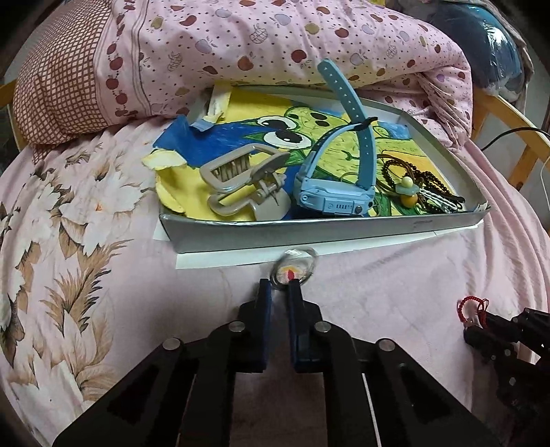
* **the surface at <234, 120> to the surface at <430, 193> depth separation:** 0.063 m
* **the surface at <407, 291> depth:** 0.124 m
* **depth to the surface at <346, 164>:** 0.206 m
* **straight-line distance the surface at <407, 291> to the surface at <138, 230>:** 0.198 m
